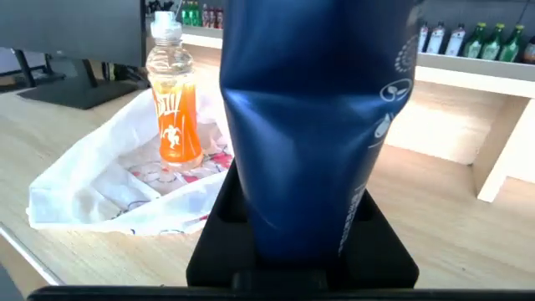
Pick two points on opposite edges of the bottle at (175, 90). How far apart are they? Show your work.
Real size ≈ 5.9 cm
Endpoints: (153, 93), (195, 89)
Apparent size = √((195 - 153)² + (93 - 89)²) = 42 px
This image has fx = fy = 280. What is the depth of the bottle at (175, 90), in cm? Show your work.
Distance = focal length · real size / apparent size = 280 · 5.9 / 42 = 39.3 cm
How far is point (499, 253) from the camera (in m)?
0.34
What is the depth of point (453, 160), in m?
0.52
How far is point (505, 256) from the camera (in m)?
0.34
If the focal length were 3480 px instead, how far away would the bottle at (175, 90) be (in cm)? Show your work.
Distance = focal length · real size / apparent size = 3480 · 5.9 / 42 = 488.9 cm
